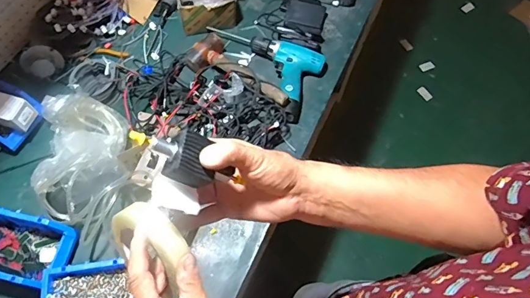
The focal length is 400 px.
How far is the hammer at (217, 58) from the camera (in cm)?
92.1
